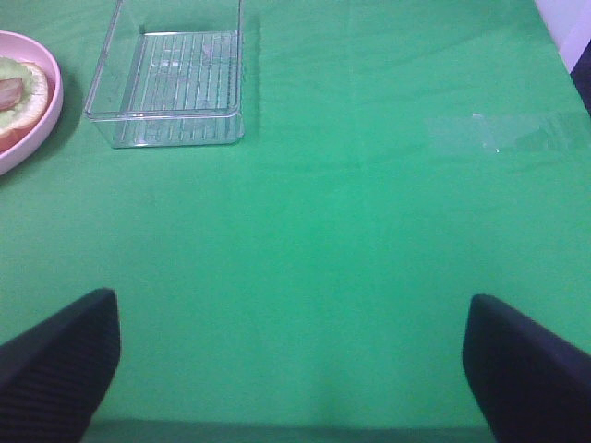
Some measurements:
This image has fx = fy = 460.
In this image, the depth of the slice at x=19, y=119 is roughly 0.423 m.
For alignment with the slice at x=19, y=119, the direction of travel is left.
